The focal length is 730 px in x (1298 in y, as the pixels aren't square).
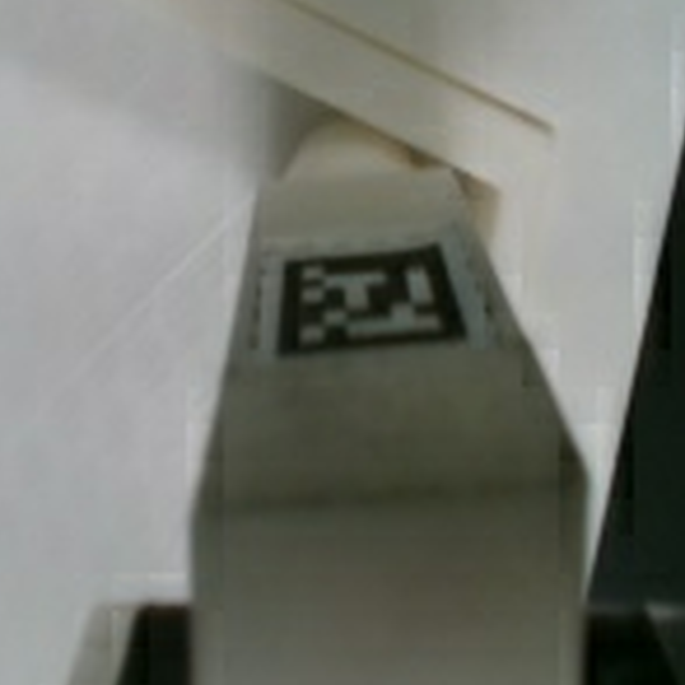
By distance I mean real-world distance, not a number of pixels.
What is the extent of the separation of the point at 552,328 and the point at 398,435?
68 mm

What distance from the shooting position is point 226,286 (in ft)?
0.48

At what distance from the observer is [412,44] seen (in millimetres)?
114

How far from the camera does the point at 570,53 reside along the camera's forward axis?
0.377 feet

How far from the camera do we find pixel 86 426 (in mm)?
152

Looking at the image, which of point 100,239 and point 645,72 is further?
point 100,239

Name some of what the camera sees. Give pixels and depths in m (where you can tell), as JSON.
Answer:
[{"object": "panel", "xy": [48, 174], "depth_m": 0.143}, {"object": "leg", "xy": [375, 454]}]

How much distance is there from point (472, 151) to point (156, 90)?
0.06 metres

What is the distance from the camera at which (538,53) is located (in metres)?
0.12

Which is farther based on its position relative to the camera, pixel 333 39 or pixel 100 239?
pixel 100 239

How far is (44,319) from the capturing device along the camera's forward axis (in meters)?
0.15

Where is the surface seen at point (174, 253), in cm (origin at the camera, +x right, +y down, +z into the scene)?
(-3.3, -1.0, 14.6)

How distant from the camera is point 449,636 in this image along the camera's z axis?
62mm

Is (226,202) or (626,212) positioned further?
(226,202)

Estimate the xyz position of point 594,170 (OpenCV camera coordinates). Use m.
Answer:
(0.041, -0.016, 0.118)

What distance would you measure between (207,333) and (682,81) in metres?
0.09

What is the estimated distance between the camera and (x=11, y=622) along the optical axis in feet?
0.52
